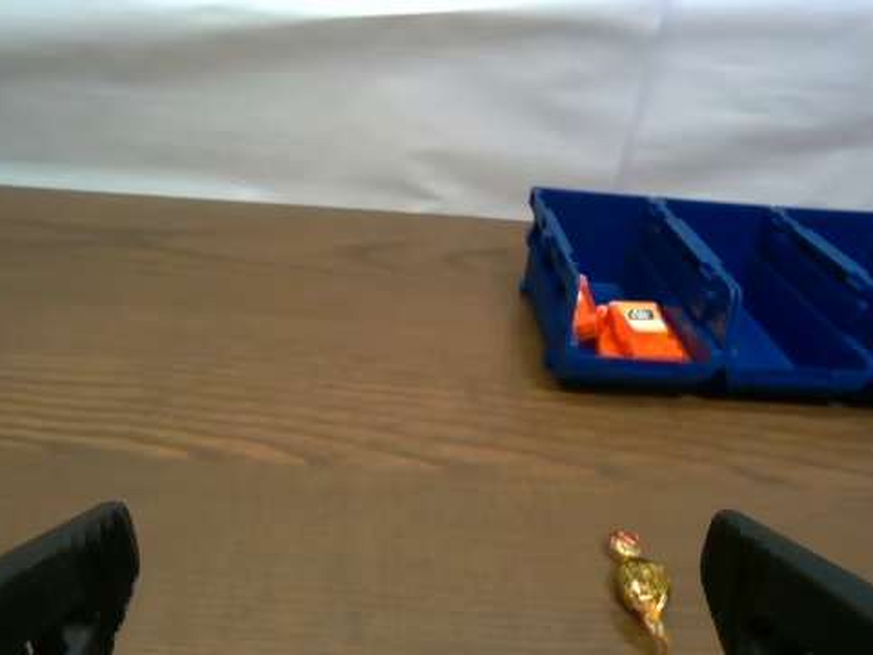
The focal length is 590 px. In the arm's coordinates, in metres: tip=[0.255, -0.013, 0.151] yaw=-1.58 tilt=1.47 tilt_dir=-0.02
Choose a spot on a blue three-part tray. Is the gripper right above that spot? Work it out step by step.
Blue three-part tray: at (817, 301)
Spot straight below the gripper: below the picture
Offset right in the picture ≈ 0.276 m
Offset up in the picture ≈ 0.312 m
Picture right, in the arm's axes = (cos(yaw), sin(yaw)) = (cos(-1.58), sin(-1.58)) = (-0.009, -1.000)
Picture up, in the arm's axes = (-sin(yaw), cos(yaw)) = (1.000, -0.009)
Move = offset right × picture right + offset up × picture up = 0.276 × (-0.009, -1.000) + 0.312 × (1.000, -0.009) = (0.310, -0.279) m
Target = tip + move = (0.255, -0.013) + (0.310, -0.279) = (0.565, -0.292) m
Distance to move = √(0.310² + (-0.279)²) = 0.417 m
Lined up (within 0.02 m)? 0.417 ≥ 0.02, so no
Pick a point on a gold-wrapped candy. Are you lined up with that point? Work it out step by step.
Gold-wrapped candy: at (641, 575)
Spot straight below the gripper: below the picture
Offset right in the picture ≈ 0.112 m
Offset up in the picture ≈ 0.110 m
Picture right, in the arm's axes = (cos(yaw), sin(yaw)) = (cos(-1.58), sin(-1.58)) = (-0.009, -1.000)
Picture up, in the arm's axes = (-sin(yaw), cos(yaw)) = (1.000, -0.009)
Move = offset right × picture right + offset up × picture up = 0.112 × (-0.009, -1.000) + 0.110 × (1.000, -0.009) = (0.109, -0.113) m
Target = tip + move = (0.255, -0.013) + (0.109, -0.113) = (0.364, -0.126) m
Distance to move = √(0.109² + (-0.113)²) = 0.157 m
Lined up (within 0.02 m)? 0.157 ≥ 0.02, so no
